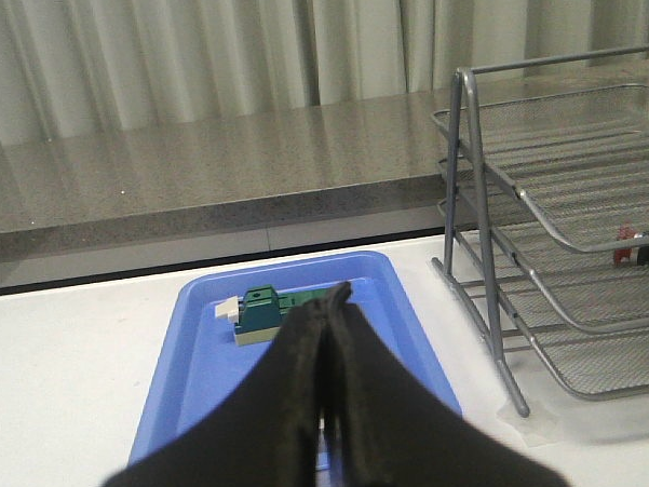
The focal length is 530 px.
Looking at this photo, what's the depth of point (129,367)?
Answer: 0.577 m
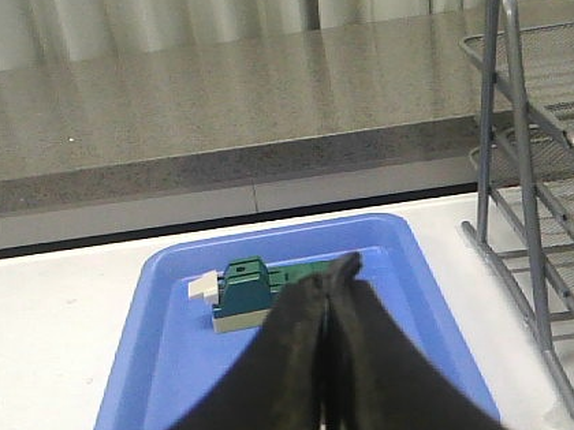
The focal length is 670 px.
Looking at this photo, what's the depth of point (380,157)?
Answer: 0.743 m
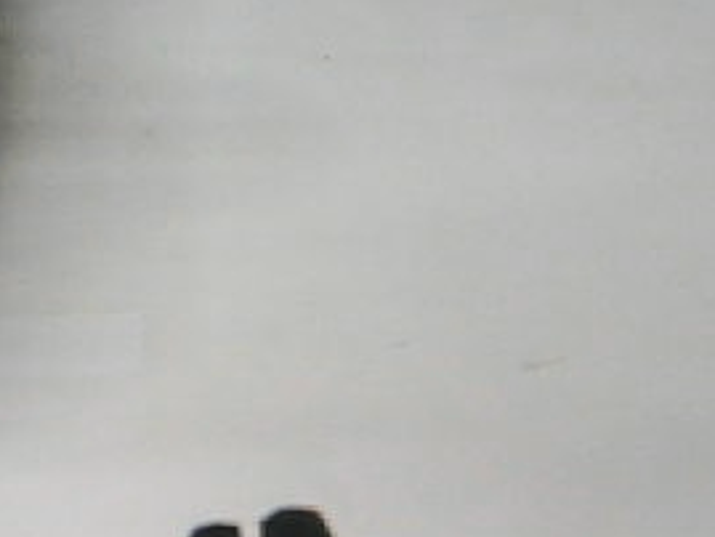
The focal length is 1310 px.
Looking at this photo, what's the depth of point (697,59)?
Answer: 0.632 m
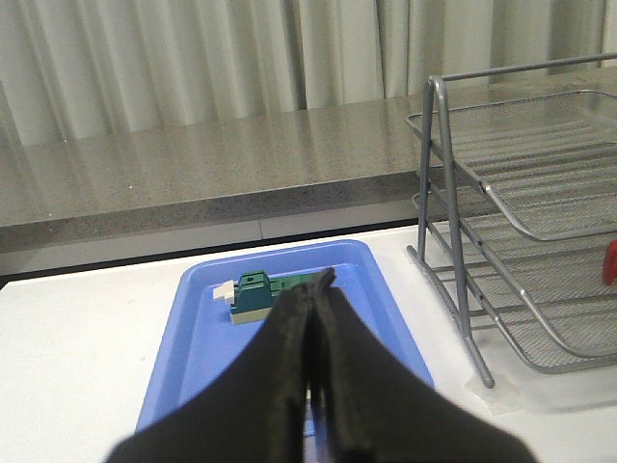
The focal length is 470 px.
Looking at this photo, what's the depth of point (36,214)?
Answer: 0.755 m
